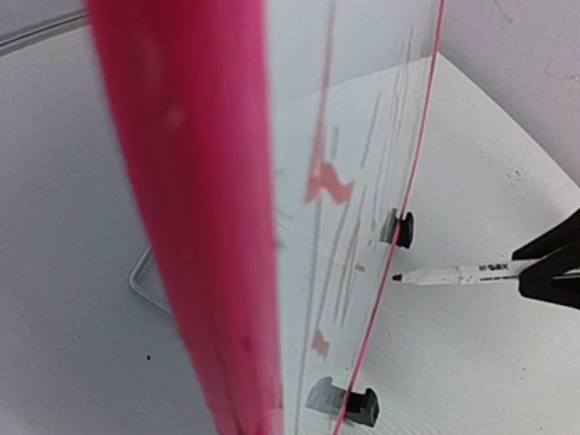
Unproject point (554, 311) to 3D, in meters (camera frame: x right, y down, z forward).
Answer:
(0.275, 0.093, 0.428)

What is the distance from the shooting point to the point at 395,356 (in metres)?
0.318

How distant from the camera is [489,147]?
0.556 metres

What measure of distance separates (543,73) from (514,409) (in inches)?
19.72

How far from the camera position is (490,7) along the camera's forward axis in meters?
0.609

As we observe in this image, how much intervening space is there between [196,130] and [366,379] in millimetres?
297

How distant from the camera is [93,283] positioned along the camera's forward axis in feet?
0.856

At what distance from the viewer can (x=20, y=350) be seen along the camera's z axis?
0.220 metres

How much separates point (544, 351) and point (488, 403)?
0.353 feet

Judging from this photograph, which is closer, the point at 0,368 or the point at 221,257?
the point at 221,257

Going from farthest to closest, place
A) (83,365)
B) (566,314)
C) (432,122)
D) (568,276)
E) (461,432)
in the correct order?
(432,122) → (566,314) → (461,432) → (83,365) → (568,276)

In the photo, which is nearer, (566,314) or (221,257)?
(221,257)

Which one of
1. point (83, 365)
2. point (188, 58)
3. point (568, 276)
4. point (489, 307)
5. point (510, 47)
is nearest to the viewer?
point (188, 58)

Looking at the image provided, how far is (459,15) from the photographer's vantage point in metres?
0.643

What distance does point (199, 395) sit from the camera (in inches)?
9.79

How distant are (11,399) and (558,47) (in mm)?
736

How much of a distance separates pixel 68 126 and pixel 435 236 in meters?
0.320

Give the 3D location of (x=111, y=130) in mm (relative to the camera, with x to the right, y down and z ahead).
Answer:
(-134, -67, 333)

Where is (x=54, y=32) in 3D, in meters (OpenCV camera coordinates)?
(-0.217, -0.176, 0.379)

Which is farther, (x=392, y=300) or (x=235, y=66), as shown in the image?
(x=392, y=300)

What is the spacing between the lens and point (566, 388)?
374 millimetres

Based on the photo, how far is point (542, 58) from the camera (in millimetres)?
601

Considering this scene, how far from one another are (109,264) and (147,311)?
38mm
